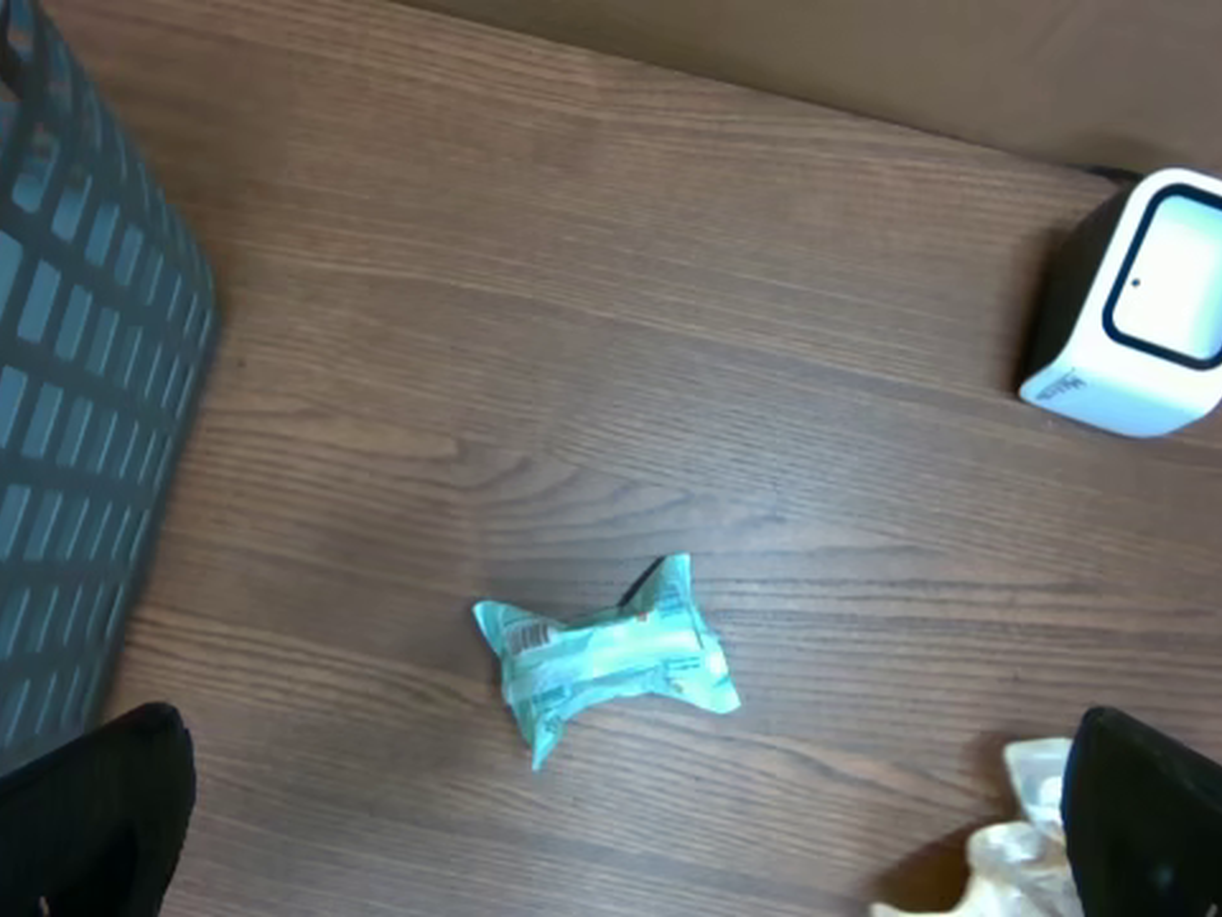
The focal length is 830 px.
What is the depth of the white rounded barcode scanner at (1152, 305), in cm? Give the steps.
Real span ≈ 13.9 cm
Edges: (1108, 429), (1200, 175)
Span in pixels = √((1200 - 1108)² + (429 - 175)²) = 270 px
Depth = focal length · real span / span in pixels = 830 · 13.9 / 270 = 42.7 cm
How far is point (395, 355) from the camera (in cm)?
46.6
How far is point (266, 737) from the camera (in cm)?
43.0
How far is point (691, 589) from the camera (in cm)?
45.5
